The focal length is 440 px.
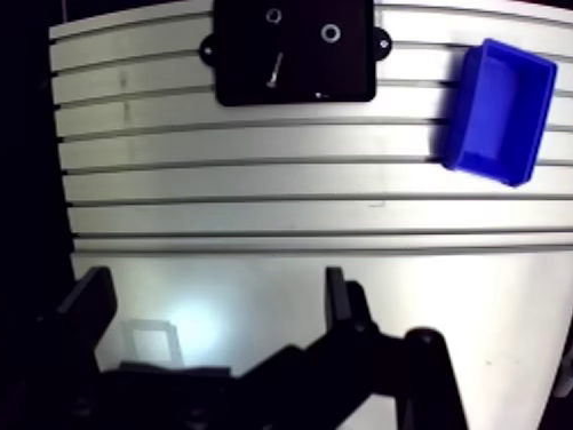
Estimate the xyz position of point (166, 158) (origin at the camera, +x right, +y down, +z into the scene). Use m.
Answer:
(-0.164, -0.078, 0.581)

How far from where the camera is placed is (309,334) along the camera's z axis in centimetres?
62.9

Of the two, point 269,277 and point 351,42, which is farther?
point 269,277

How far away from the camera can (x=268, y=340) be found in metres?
0.63

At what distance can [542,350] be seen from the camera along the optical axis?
60.3 centimetres

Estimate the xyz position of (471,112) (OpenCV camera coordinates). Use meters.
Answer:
(0.211, -0.118, 0.461)

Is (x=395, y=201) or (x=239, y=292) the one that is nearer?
(x=395, y=201)

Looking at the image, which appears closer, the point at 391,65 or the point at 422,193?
the point at 391,65

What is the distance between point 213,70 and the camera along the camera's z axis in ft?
1.78

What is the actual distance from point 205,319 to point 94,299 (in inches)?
19.78

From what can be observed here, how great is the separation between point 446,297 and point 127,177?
1.599ft

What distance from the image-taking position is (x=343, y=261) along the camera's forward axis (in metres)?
0.59

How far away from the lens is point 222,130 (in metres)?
0.57

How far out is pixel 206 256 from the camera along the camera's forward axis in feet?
1.99

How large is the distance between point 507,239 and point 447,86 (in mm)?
234

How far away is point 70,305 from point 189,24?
0.49m

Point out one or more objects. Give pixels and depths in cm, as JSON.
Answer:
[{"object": "black tray", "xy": [240, 77], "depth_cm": 53.6}]

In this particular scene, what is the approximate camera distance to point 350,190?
574 mm
